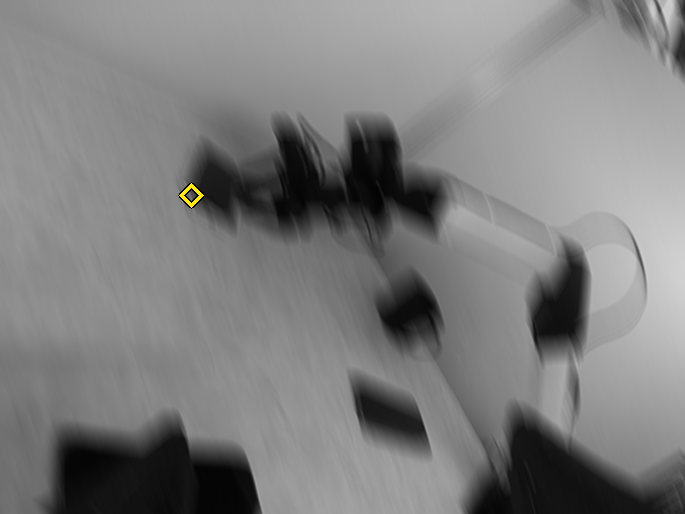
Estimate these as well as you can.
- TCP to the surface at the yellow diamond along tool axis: 14 inches.
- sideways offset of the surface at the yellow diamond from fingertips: Left by 7 inches.
